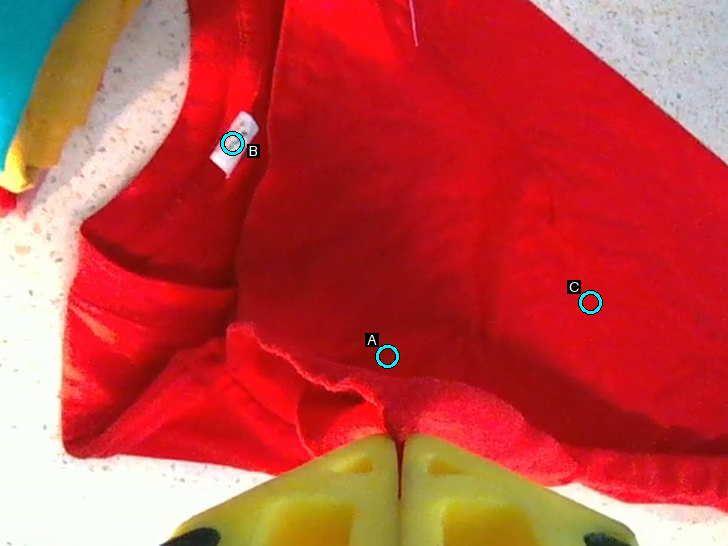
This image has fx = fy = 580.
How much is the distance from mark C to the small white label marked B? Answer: About 25 centimetres
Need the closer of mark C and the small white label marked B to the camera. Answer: The small white label marked B
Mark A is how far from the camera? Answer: About 31 centimetres
